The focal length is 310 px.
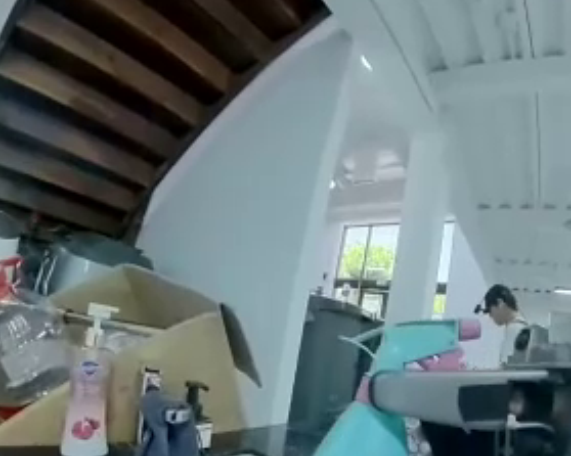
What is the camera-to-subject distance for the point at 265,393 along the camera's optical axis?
3.403 ft

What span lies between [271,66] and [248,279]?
1.325m

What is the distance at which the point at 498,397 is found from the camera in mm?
110

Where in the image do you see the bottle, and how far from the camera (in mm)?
(408, 348), 170 mm

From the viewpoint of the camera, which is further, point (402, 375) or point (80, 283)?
point (80, 283)

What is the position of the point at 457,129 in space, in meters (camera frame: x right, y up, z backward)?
(1.242, 0.813, -2.177)

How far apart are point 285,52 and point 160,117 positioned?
2.599 feet

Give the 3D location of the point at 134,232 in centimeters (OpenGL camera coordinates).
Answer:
(-114.5, 1.0, -237.4)

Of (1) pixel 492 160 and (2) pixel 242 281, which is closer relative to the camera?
(2) pixel 242 281

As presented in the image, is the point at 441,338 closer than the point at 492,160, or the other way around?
the point at 441,338

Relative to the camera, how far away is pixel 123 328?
2.407 ft

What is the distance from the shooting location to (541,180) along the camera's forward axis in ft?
7.475

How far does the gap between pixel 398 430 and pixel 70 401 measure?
52.1 cm

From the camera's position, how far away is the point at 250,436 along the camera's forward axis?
63.3 cm

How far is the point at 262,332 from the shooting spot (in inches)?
45.87

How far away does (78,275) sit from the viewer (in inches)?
50.60

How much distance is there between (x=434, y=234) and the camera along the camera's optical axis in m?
1.766

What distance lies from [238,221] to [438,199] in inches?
48.12
